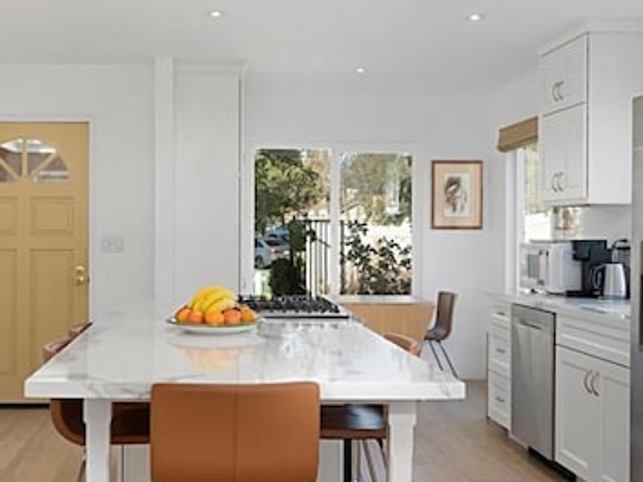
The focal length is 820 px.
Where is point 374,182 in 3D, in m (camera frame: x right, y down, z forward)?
(0.45, -0.51, 7.21)

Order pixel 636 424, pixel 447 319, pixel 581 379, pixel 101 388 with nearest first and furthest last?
pixel 101 388 < pixel 636 424 < pixel 581 379 < pixel 447 319

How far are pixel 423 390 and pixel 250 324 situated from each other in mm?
1005

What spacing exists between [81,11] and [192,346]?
2462 millimetres

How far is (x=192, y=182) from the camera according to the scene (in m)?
5.68

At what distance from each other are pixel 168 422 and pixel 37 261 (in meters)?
4.24

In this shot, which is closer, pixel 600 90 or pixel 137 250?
pixel 600 90

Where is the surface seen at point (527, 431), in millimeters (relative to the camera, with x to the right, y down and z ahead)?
(1183, 1107, 4887)

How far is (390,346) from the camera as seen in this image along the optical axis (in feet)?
9.07

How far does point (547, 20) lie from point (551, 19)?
4 centimetres

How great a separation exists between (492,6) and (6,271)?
3.80 metres

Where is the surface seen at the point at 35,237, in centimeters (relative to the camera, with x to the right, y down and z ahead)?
(-209, -3, 587)

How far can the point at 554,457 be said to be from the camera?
14.8ft

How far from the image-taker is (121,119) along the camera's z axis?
19.2 ft

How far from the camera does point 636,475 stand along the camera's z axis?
10.1ft

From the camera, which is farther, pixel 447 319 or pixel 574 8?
pixel 447 319

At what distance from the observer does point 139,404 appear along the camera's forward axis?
2679 millimetres

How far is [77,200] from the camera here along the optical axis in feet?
19.3

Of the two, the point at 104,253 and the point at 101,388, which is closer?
the point at 101,388

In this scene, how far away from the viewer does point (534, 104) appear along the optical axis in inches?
248

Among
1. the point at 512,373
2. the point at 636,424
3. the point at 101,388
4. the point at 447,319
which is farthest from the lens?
the point at 447,319

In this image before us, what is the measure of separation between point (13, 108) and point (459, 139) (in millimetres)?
3707

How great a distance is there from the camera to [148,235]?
5.87 m
